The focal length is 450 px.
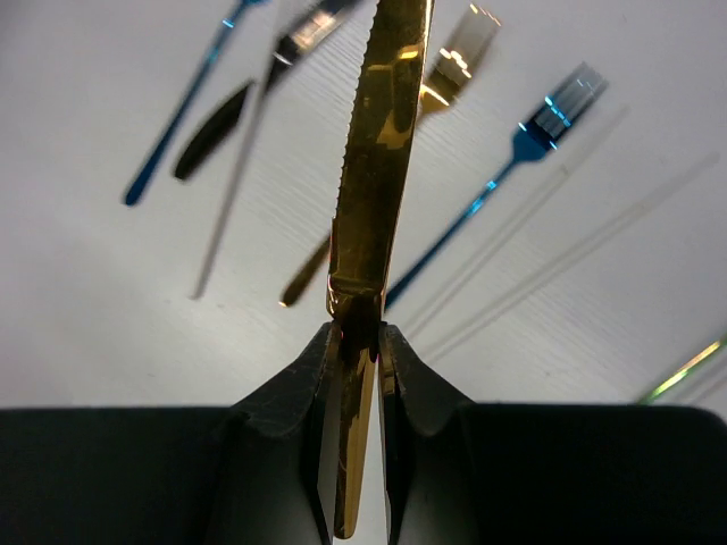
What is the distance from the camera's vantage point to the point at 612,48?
0.25 meters

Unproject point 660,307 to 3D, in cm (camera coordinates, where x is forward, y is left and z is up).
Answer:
(25.5, -17.4, -2.1)

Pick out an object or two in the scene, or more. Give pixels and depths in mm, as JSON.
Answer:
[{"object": "gold knife", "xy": [381, 148], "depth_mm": 122}]

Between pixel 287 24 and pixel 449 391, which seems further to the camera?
pixel 287 24

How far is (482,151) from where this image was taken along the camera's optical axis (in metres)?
0.26

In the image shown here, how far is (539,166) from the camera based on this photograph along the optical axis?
259 millimetres

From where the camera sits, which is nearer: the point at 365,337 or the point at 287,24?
the point at 365,337

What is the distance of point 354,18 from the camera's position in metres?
0.27

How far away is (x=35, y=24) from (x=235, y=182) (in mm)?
175

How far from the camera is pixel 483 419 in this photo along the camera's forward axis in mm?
33

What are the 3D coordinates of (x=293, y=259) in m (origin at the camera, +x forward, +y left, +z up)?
(0.284, 0.042, 0.007)

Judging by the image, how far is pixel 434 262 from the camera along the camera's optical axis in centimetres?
27.2

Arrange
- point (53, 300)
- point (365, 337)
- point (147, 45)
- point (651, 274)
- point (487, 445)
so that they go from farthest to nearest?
point (53, 300) > point (147, 45) > point (651, 274) > point (365, 337) > point (487, 445)

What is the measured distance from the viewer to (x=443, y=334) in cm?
27.5

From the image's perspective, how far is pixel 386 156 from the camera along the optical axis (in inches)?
4.85

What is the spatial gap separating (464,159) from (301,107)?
10.4 cm

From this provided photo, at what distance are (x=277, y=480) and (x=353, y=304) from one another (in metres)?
0.09

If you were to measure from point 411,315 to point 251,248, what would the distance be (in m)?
0.11
